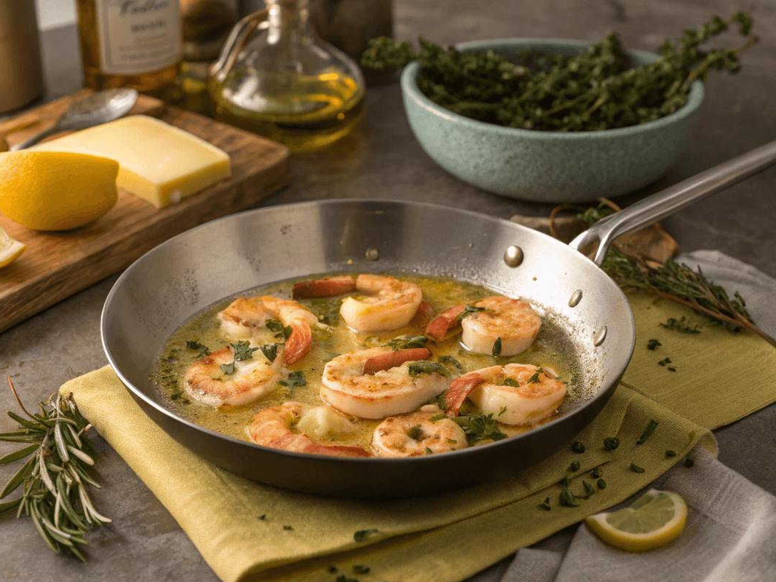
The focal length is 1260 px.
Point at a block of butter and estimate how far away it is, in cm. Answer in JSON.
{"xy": [151, 157], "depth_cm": 70.2}
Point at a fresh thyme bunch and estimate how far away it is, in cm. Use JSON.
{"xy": [563, 79], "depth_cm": 72.9}
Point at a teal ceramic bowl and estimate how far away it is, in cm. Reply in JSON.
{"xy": [544, 148], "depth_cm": 67.2}
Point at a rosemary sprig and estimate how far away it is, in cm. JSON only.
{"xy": [52, 473], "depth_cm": 51.6}
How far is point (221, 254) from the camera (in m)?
0.623
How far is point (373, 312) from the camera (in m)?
0.578
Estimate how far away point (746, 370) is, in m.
0.575
